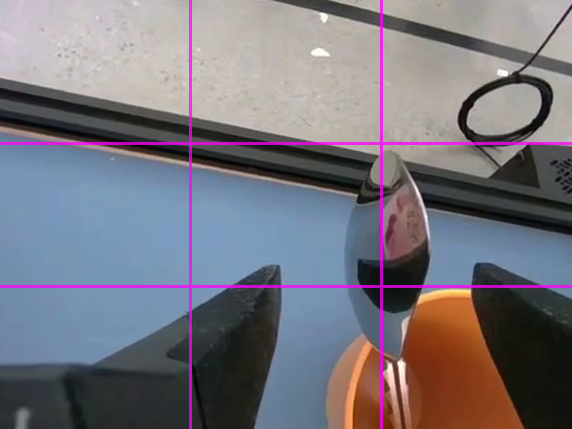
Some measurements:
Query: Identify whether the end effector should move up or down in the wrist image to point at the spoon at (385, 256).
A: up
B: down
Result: A
